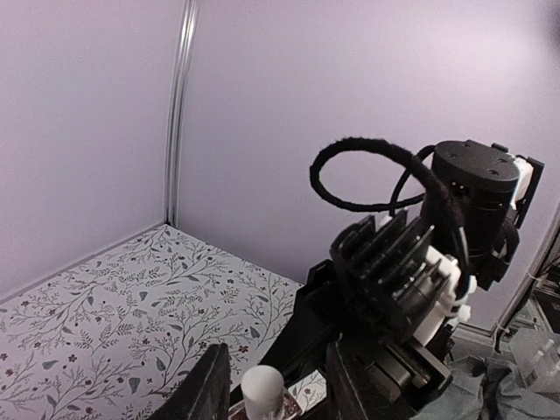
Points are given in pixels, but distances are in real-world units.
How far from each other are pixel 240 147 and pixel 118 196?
35.3cm

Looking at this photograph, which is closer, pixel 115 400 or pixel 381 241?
pixel 381 241

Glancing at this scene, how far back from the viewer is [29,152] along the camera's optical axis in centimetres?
45.4

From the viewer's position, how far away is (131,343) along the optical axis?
45.6 centimetres

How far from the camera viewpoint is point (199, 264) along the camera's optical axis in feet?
2.386

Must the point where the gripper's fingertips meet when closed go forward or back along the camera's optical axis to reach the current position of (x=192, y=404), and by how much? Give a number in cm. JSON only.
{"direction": "back", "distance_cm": 3.6}

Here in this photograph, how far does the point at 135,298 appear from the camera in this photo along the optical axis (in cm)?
56.4

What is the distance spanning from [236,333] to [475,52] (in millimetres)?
748

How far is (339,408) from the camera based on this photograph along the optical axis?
0.076 metres

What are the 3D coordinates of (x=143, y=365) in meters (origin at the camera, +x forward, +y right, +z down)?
(0.421, -0.225, 0.269)

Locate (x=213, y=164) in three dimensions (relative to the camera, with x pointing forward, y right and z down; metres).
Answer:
(0.816, -0.179, -0.117)

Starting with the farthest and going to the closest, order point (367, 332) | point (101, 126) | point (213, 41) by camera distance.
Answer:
1. point (213, 41)
2. point (101, 126)
3. point (367, 332)

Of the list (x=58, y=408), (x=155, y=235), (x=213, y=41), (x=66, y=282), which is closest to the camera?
(x=58, y=408)

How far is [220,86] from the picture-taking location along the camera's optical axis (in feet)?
2.429

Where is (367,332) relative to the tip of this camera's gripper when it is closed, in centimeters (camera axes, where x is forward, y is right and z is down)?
(3.9, 4.4, 1.0)

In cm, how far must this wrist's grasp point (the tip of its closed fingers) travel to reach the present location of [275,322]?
52.8

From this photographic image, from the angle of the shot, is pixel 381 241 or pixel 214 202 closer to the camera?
pixel 381 241

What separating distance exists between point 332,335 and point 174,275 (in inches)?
23.86

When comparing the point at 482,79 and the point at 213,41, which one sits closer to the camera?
the point at 482,79

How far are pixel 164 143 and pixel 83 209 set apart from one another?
310 mm

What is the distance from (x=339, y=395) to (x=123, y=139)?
76.7 cm

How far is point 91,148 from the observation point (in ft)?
1.964

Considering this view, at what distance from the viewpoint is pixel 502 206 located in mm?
135

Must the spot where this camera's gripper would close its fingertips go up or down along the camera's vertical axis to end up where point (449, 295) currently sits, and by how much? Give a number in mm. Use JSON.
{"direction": "up", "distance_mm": 19}

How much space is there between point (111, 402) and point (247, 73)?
2.459ft

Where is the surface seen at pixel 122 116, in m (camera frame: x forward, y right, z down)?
(0.654, -0.387, -0.222)

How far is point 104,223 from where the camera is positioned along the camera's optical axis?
2.279 ft
